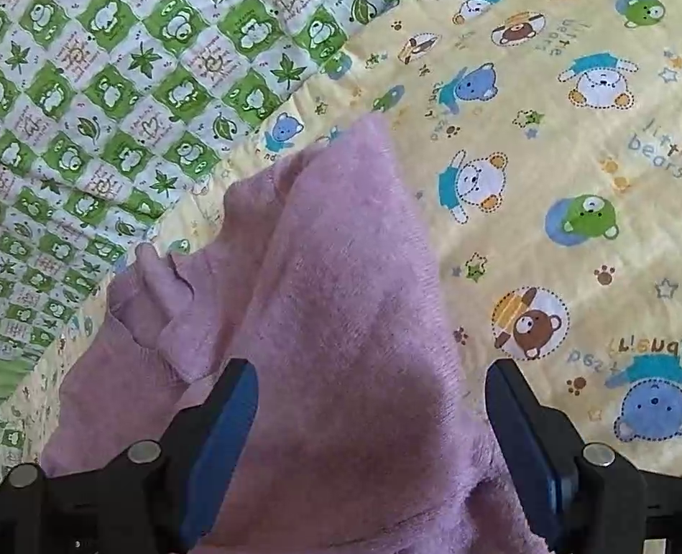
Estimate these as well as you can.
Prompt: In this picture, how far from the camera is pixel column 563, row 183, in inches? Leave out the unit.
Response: 6.4

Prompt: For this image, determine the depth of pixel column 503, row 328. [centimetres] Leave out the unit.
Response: 16.8

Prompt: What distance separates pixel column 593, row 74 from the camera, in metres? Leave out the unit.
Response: 0.158

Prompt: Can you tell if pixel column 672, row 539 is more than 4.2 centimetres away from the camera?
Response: yes

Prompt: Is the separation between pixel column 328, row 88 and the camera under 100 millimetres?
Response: no

